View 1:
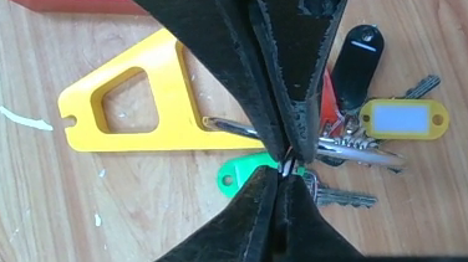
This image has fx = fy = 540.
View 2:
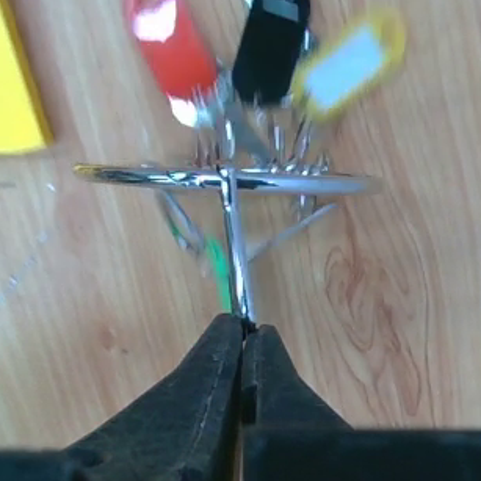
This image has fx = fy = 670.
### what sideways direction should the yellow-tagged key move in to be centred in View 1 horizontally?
left

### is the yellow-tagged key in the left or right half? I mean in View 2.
right

